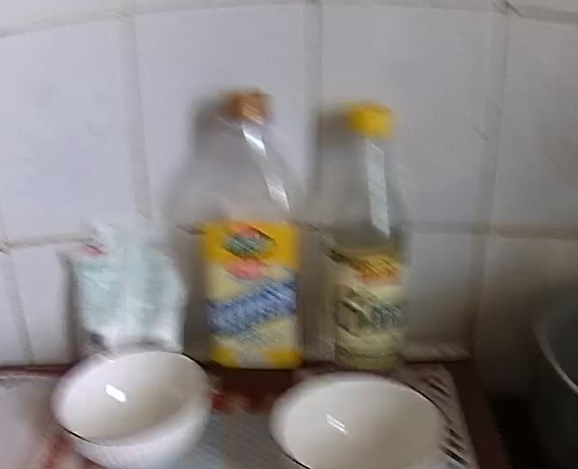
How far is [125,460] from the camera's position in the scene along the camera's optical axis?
0.423 metres

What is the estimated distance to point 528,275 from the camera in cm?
57.3

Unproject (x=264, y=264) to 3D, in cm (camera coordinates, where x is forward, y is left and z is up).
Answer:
(50.8, 1.9, -2.3)

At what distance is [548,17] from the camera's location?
48.8cm

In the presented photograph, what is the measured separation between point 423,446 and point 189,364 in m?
0.192

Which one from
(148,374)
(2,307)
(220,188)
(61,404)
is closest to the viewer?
(61,404)

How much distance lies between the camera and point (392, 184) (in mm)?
502

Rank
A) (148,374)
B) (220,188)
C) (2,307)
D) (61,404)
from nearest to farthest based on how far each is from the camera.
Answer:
1. (61,404)
2. (148,374)
3. (220,188)
4. (2,307)

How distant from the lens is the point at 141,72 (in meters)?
0.526

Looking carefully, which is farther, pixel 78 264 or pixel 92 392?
pixel 78 264

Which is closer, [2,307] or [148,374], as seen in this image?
[148,374]

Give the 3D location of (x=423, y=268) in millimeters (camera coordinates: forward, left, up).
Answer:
(577, -121, -29)

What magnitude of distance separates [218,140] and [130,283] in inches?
5.81

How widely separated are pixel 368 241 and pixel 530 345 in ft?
0.712

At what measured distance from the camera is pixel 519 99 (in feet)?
1.694

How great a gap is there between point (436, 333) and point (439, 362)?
28 mm

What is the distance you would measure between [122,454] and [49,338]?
24.7 centimetres

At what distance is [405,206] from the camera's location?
55.7cm

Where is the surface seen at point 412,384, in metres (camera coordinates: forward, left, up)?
(0.563, -0.111, -0.133)

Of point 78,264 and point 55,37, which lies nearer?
point 55,37

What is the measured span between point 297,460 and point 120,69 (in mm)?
347

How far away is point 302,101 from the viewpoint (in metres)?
0.530

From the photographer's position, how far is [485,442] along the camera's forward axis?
486mm
